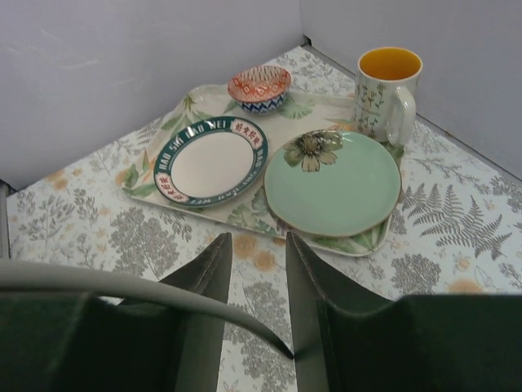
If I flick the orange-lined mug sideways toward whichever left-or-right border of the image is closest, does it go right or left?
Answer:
right
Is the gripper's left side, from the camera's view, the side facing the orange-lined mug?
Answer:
no
